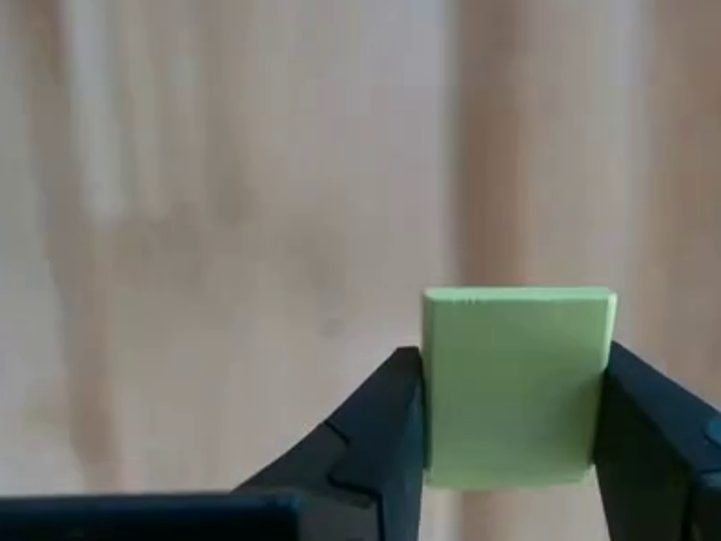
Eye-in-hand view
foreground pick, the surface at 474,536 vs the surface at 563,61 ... The surface at 563,61.
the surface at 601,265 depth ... 13.7cm.
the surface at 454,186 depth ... 13.8cm.
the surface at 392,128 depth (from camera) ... 13.7cm.
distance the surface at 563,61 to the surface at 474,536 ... 12.4cm.
